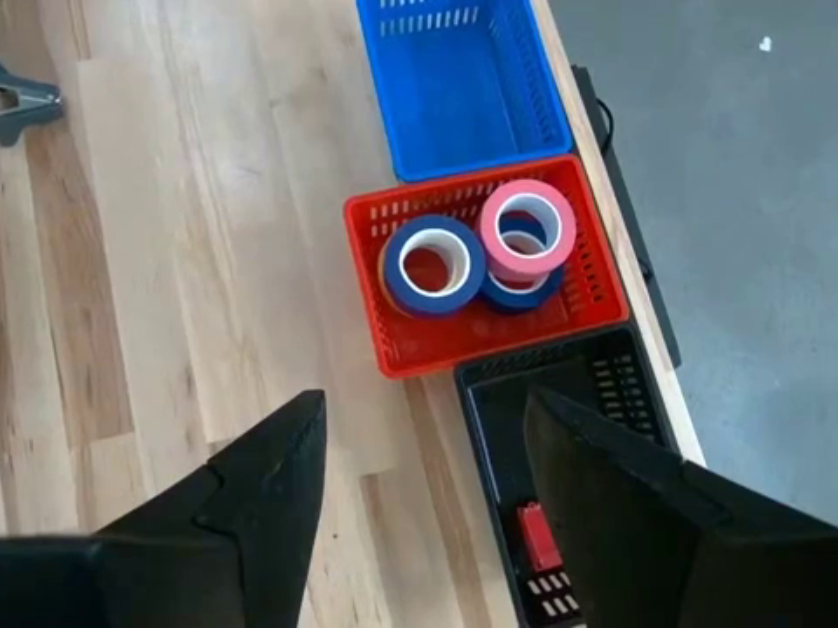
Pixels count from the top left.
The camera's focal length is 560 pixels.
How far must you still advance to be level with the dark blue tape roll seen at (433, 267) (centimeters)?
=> Something like 28.4 centimeters.
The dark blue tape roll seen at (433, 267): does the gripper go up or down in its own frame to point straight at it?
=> It's down in the gripper's frame.
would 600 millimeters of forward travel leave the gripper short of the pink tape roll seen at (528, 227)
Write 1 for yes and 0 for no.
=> 0
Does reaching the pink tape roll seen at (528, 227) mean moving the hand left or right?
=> That's right.
